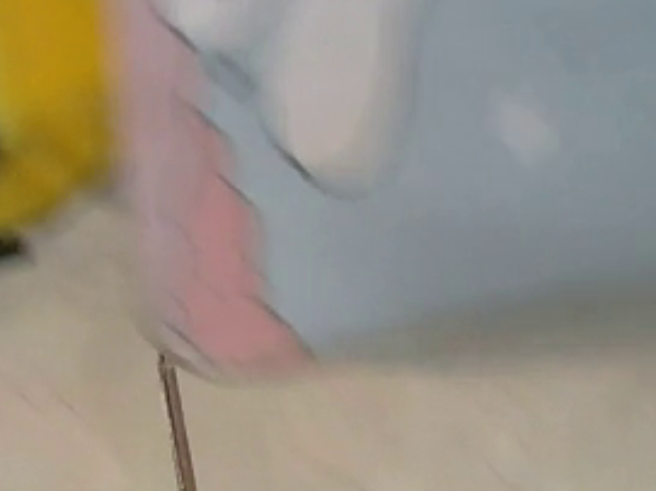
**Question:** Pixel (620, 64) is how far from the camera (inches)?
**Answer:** 4.0 in

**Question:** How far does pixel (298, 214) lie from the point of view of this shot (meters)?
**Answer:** 0.119 m

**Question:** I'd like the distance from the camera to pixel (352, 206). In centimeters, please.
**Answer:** 11.5 cm

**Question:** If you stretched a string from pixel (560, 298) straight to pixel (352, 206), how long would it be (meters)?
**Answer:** 0.026 m

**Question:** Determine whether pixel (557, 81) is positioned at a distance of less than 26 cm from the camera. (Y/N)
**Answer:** Y

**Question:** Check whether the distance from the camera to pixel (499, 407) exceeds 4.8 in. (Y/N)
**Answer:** Y

